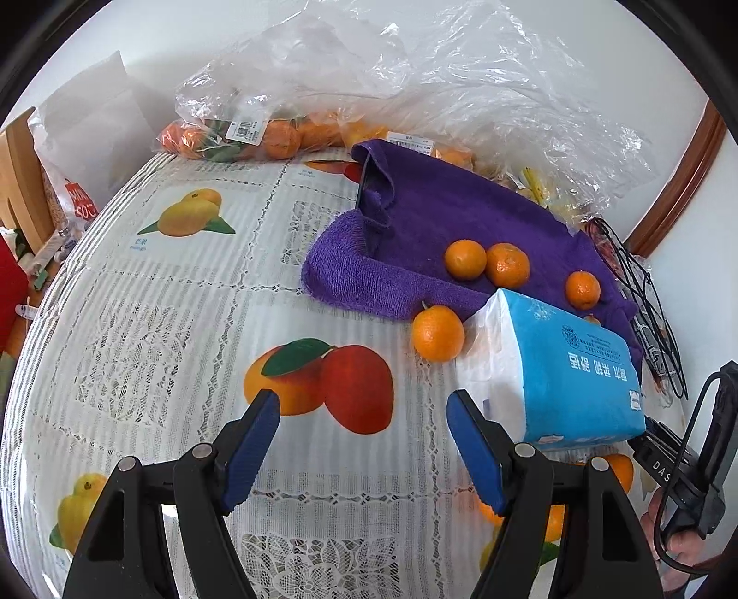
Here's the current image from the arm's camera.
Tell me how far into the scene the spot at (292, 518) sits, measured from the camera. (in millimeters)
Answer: 107 mm
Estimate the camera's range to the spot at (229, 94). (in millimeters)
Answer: 175 mm
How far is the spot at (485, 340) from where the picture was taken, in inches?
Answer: 6.0 in
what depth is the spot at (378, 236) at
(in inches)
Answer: 8.3 in
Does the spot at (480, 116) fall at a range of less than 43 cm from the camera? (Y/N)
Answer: Y
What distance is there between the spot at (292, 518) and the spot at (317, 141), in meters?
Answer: 0.352 m
